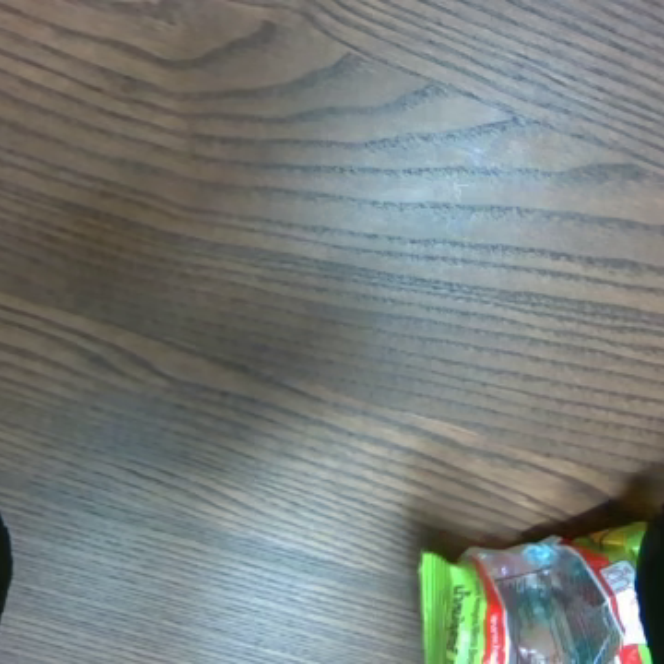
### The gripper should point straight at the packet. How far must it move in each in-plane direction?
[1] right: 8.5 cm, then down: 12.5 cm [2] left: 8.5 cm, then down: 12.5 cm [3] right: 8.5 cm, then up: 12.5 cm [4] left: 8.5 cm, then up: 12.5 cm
1

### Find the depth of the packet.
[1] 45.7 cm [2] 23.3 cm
2

